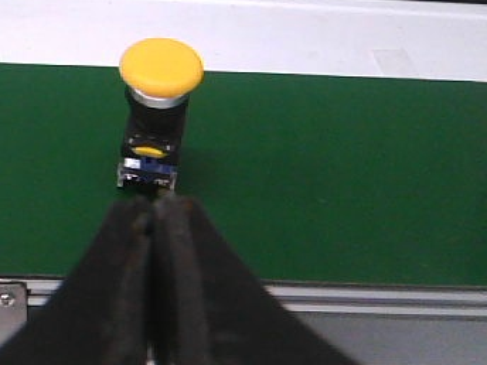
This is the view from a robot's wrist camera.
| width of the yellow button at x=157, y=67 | 1.5 inches |
